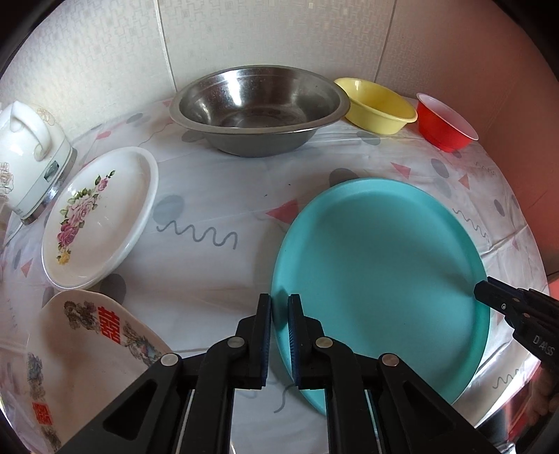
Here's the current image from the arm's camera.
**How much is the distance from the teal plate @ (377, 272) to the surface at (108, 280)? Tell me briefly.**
Approximately 0.211 meters.

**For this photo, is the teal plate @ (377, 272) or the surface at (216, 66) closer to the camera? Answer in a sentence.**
It's the teal plate @ (377, 272).

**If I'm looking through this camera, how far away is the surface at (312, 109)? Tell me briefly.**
Estimated at 0.209 meters.

